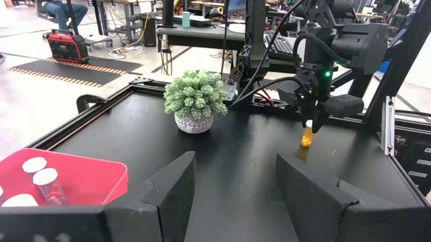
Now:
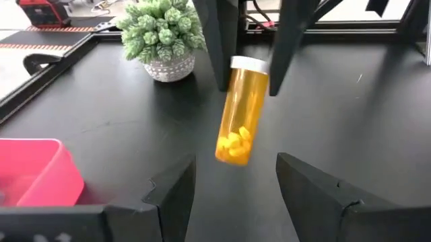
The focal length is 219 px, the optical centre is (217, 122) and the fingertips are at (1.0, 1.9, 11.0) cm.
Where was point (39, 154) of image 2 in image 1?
[105, 172]
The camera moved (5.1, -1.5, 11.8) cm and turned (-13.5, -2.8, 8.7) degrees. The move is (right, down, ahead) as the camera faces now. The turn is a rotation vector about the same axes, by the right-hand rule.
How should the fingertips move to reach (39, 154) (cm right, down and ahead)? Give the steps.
In image 1: (105, 172)
Lens distortion: small
With the camera's turn undone = (105, 172) rotated by (13.5, 2.8, -8.7) degrees = (126, 134)
Parallax in x = 126 - 39 = 87 px
Pixels from centre = 126 - 217 = -91 px
Depth = (focal length * move right - pixels from centre * move ahead) / parallax = (219 * 5.1 - (-91) * 11.8) / 87 = (1116.9 - (-1073.8)) / 87 = 2190.7 / 87 = 25.2 cm
Right of the camera: about -20.8 cm
Down from the camera: about 3.7 cm
Offset = (right, down, depth) - fingertips = (-20.8, 3.7, 25.2) - (1.0, 1.9, 11.0) = (-21.8, 1.8, 14.2) cm
If I closed now, would that point be between the fingertips? no
